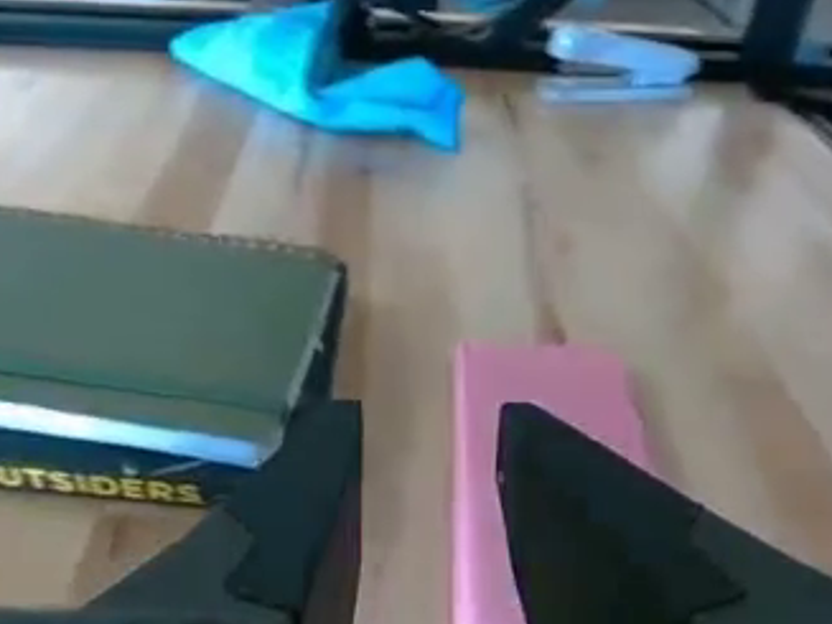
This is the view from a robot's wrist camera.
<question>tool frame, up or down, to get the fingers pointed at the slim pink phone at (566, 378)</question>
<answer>Down</answer>
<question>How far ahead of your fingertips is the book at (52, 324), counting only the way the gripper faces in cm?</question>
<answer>Around 19.3 centimetres</answer>
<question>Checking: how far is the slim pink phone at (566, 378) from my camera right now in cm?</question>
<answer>Around 35.0 centimetres</answer>
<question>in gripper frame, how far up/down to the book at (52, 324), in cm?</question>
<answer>6.2 centimetres down</answer>
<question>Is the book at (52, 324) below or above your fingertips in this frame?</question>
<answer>Above</answer>
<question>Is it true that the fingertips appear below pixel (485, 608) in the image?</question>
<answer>No</answer>
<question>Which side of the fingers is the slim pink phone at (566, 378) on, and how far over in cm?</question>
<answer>8.1 centimetres to the right</answer>
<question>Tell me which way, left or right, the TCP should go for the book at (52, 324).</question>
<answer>Left</answer>
